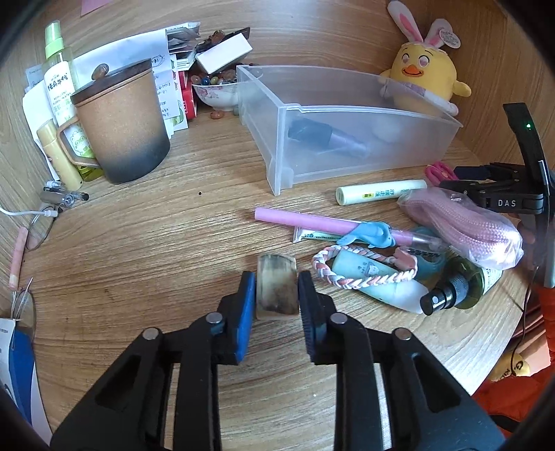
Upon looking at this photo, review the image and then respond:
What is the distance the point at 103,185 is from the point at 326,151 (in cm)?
24.0

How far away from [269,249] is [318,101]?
24.5 cm

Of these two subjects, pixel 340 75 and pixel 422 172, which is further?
pixel 340 75

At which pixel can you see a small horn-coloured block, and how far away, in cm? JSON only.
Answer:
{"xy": [276, 290], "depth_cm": 11.3}

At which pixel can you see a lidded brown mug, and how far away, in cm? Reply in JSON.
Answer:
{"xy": [121, 125], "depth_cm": 13.5}

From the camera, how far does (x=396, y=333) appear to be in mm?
65

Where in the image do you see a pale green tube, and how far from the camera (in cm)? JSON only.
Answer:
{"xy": [353, 266], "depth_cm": 12.4}

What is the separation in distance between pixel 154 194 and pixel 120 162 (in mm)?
52

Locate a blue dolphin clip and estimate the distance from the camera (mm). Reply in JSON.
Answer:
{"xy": [369, 236], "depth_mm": 128}

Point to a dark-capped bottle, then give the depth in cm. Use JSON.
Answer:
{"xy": [326, 137], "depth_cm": 14.7}

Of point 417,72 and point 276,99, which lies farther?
point 417,72

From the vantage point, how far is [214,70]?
223 mm

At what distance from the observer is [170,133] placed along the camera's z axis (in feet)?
0.783

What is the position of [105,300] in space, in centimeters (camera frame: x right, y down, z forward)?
(-12.5, 5.5, 11.0)

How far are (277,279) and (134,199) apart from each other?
0.514 feet

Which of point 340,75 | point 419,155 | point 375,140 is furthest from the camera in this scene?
point 340,75

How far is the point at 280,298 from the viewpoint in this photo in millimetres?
111

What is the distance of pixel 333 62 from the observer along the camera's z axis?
319 millimetres

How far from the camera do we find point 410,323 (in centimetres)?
11.1

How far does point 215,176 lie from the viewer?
7.45 inches

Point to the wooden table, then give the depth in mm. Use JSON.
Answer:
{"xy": [156, 243], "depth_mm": 143}

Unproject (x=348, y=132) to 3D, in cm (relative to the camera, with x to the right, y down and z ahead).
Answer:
(5.5, -7.1, 14.9)

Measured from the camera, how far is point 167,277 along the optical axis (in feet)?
0.416
